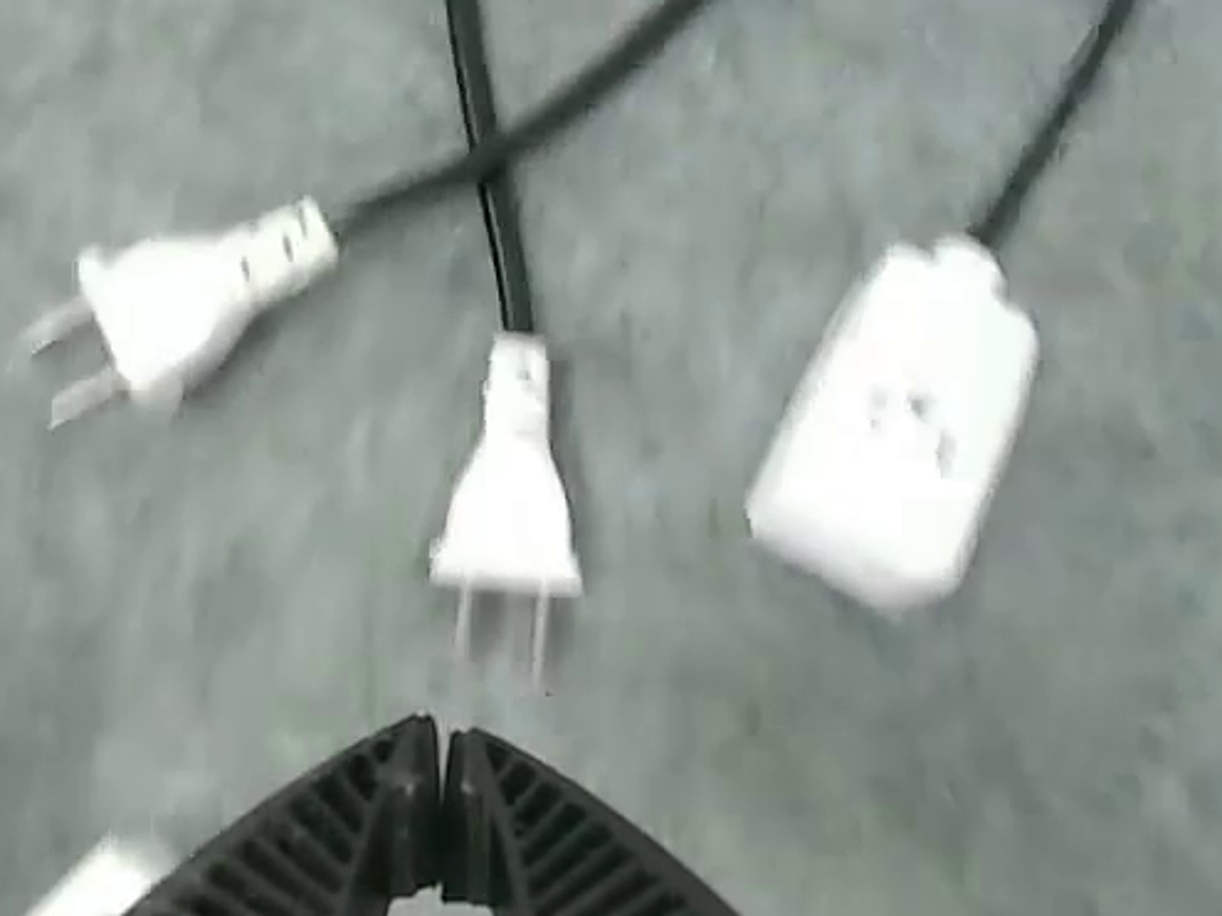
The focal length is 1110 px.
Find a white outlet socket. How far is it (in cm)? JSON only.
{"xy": [897, 458], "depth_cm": 17.0}
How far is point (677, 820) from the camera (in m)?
0.190
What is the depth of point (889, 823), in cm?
19.2
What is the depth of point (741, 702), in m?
0.191
